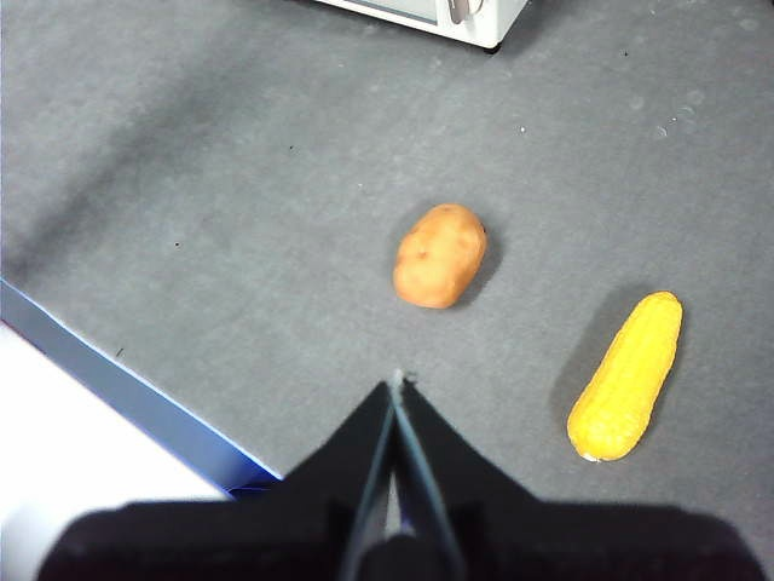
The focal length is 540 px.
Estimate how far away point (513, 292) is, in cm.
44.5
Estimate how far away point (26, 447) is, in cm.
44.4
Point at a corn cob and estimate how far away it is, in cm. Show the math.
Position in the image: (628, 375)
Edge pixels: (585, 458), (679, 301)
Span in pixels = sqrt((679 - 585)^2 + (458 - 301)^2) = 183 px
True span ≈ 13.3 cm
Depth = focal length * true span / span in pixels = 540 * 13.3 / 183 = 39.2 cm
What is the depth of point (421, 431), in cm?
10.2
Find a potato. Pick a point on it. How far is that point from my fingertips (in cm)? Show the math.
Where the fingertips would meet: at (396, 393), depth ≈ 13.4 cm
Potato: at (439, 253), depth ≈ 40.8 cm
Forward = object depth - fingertip depth = 40.8 - 13.4 = 27.4 cm
Right of the fingertips ≈ 3.2 cm
Down from the fingertips ≈ -5.2 cm
Straight-line distance = sqrt(forward^2 + right^2 + down^2) = sqrt(27.4^2 + 3.2^2 + (-5.2)^2) = 28.1 cm
